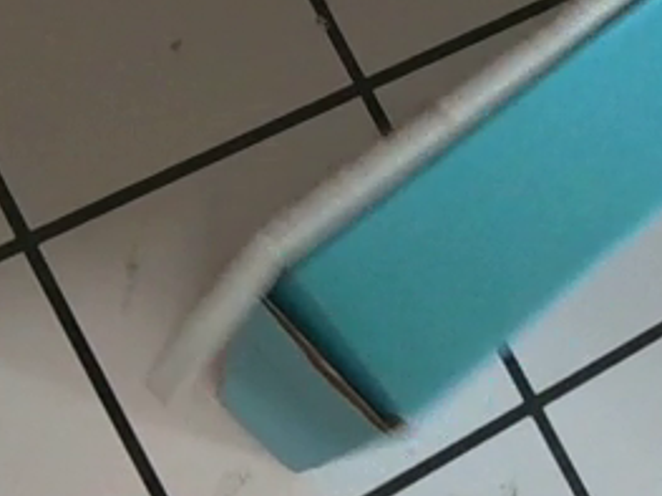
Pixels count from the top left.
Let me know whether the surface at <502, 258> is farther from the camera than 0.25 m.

no

